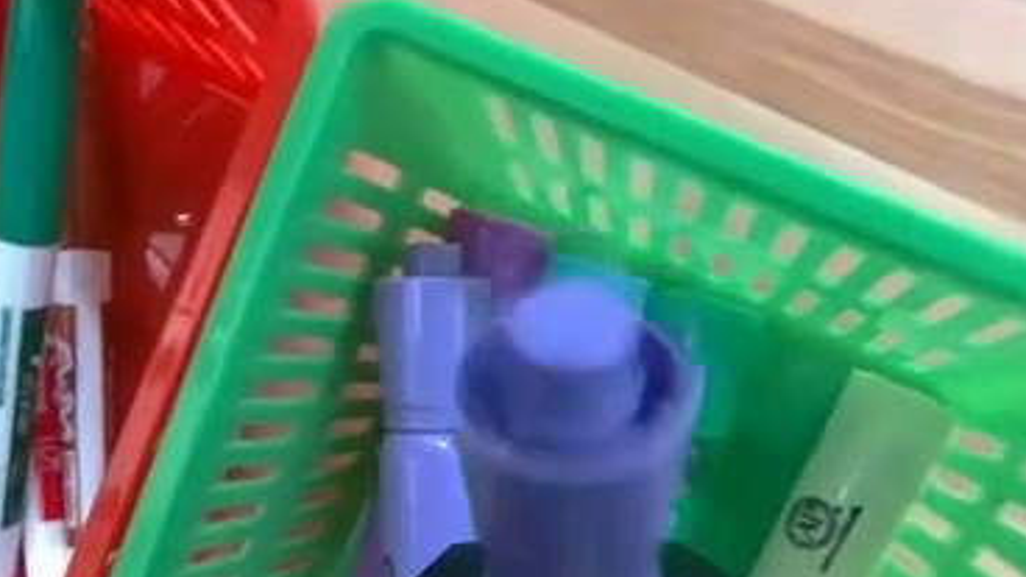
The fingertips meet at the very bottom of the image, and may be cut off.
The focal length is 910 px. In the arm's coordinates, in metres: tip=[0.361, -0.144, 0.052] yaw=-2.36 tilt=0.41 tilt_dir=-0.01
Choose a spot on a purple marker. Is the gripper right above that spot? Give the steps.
Purple marker: pixel (584, 388)
Going straight down, the gripper lands at: (571, 572)
Error right in the image ≈ 0.008 m
Error up in the image ≈ 0.024 m
Image right, in the arm's axes = (cos(yaw), sin(yaw)) = (cos(-2.36), sin(-2.36)) = (-0.710, -0.704)
Image up, in the arm's axes = (-sin(yaw), cos(yaw)) = (0.704, -0.710)
Move = error right * image right + error up * image up = 0.008 * (-0.710, -0.704) + 0.024 * (0.704, -0.710) = (0.011, -0.023) m
Target = tip + move = (0.361, -0.144) + (0.011, -0.023) = (0.372, -0.167) m
Distance to move = sqrt(0.011^2 + (-0.023)^2) = 0.025 m
Lined up (within 0.02 m)? 0.025 >= 0.02, so no
